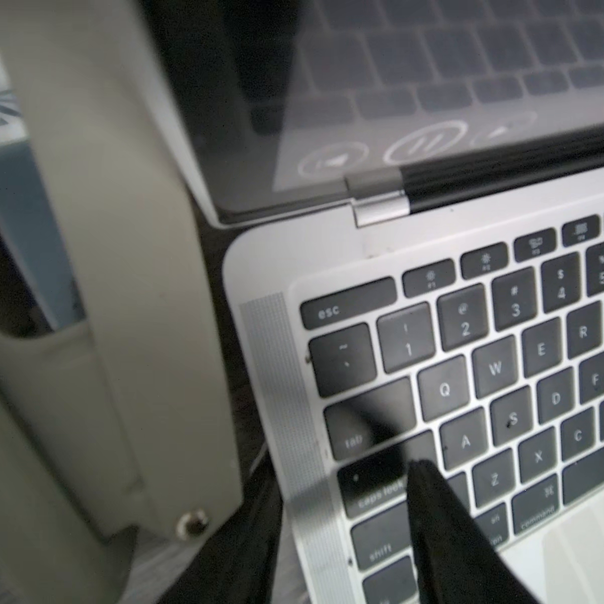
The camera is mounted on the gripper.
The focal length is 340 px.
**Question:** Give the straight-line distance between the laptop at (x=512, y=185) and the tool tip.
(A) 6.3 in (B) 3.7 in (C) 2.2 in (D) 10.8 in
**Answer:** (B) 3.7 in

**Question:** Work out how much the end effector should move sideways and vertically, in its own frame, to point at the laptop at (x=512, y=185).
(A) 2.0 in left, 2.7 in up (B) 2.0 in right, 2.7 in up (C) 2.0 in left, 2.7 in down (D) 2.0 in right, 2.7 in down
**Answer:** (B) 2.0 in right, 2.7 in up

